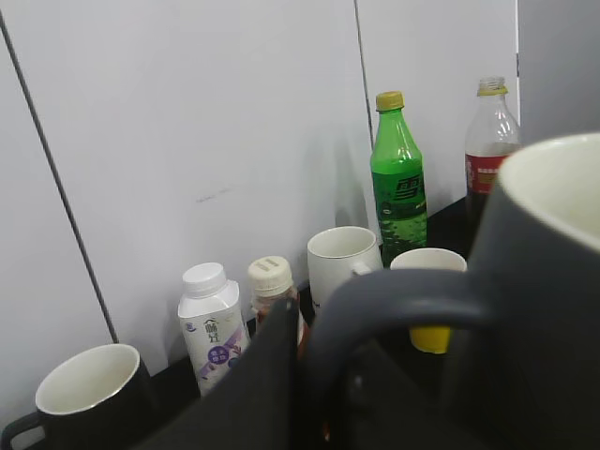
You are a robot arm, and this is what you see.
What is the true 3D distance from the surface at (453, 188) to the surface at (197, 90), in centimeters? roughly 47.8 cm
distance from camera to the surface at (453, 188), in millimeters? roughly 782 mm
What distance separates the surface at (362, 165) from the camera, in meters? roughly 0.653 m
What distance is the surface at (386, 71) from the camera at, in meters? roughly 0.648 m
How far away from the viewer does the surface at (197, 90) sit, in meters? roughly 0.489 m
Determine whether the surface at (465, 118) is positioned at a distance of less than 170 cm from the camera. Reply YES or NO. YES
